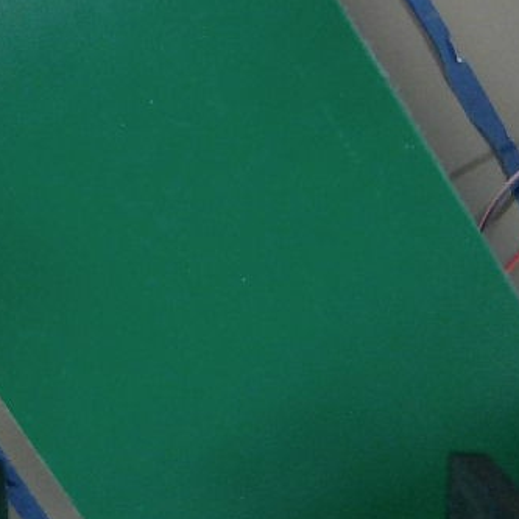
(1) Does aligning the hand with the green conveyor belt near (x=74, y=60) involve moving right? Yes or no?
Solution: no
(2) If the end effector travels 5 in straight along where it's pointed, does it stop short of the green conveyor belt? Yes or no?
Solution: no
